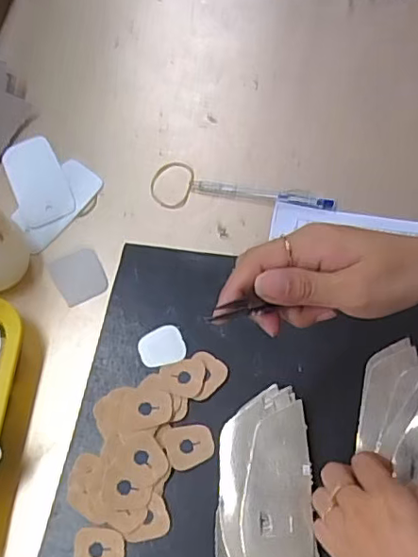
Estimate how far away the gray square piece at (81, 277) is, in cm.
52.8
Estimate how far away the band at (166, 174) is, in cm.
55.5
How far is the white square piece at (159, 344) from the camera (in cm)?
47.8
